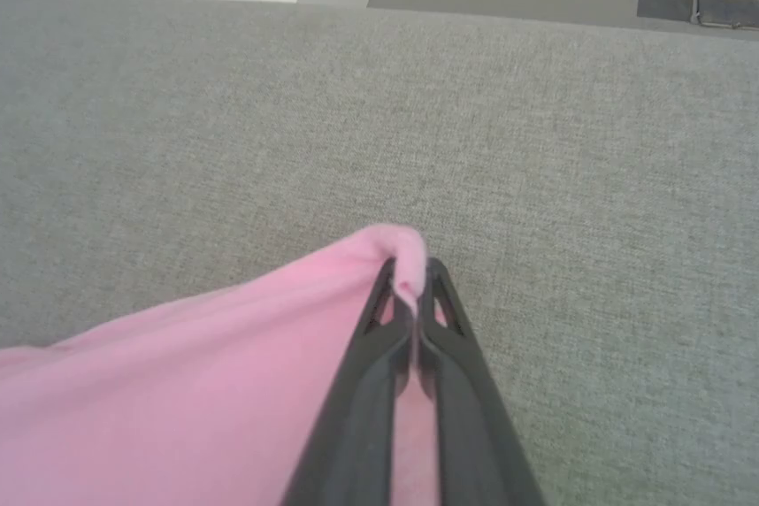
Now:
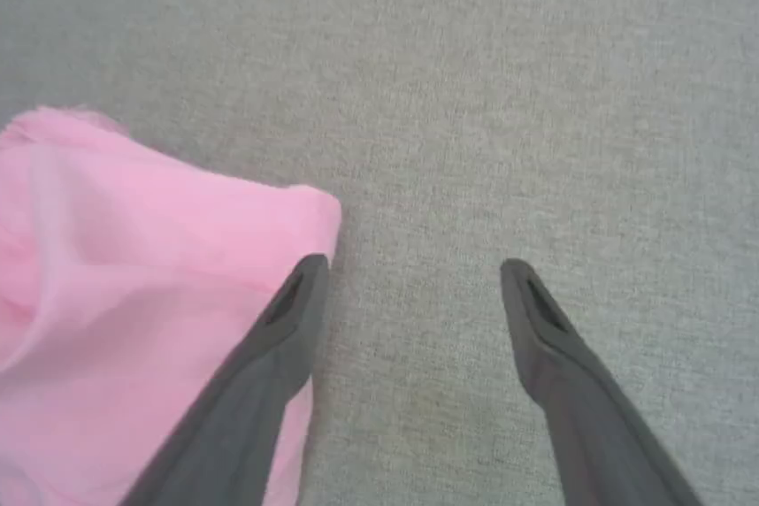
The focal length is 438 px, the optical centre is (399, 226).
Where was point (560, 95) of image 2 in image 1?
out of view
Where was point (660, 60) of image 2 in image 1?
out of view
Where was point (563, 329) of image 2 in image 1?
on the gripper
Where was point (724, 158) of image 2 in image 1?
out of view
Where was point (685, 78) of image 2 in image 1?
out of view
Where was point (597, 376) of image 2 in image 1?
on the gripper
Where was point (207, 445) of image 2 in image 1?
on the gripper
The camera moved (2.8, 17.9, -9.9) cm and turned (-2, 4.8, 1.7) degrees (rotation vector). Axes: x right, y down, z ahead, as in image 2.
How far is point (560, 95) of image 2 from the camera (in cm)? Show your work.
Match in image 1: out of view, so can't triangulate
Estimated depth ~ 19.8 cm
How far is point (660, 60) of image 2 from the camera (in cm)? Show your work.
Match in image 1: out of view, so can't triangulate
Estimated depth ~ 20.0 cm
